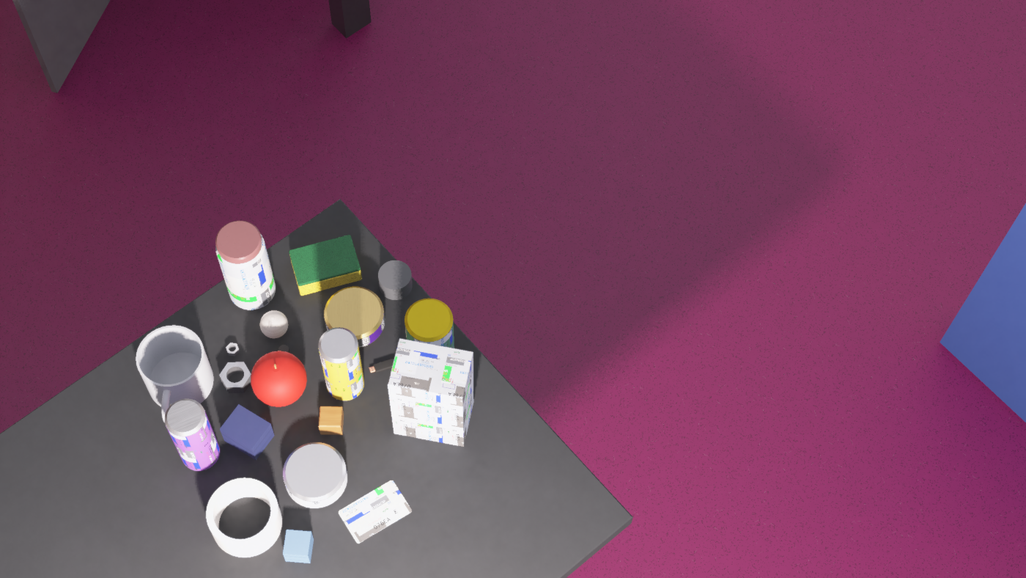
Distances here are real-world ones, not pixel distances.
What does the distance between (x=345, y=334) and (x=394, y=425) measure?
151mm

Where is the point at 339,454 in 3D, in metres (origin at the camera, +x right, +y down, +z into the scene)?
(-0.235, 0.224, 2.069)

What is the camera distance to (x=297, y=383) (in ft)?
6.860

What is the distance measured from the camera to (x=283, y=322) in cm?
215.9

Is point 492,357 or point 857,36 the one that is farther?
point 857,36

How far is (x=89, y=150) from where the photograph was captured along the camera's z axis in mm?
3364

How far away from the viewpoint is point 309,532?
201.7 centimetres

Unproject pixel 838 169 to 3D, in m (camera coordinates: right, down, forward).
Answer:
(0.721, -0.264, 3.378)

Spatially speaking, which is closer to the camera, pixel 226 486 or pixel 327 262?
pixel 226 486

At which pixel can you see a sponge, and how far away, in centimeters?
[325,265], 220.0 centimeters

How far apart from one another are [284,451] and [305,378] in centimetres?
10.5

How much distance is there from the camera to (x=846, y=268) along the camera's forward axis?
3263mm

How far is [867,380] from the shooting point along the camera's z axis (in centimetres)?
314.2

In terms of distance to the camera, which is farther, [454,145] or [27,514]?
[454,145]

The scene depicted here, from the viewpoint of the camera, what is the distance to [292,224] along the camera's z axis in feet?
10.782

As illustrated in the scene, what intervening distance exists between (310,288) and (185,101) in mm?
1369

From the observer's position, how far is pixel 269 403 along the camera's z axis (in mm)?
2100

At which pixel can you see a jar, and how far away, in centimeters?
(245, 265), 208.5 centimeters

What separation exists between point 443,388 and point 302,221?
139.8 centimetres
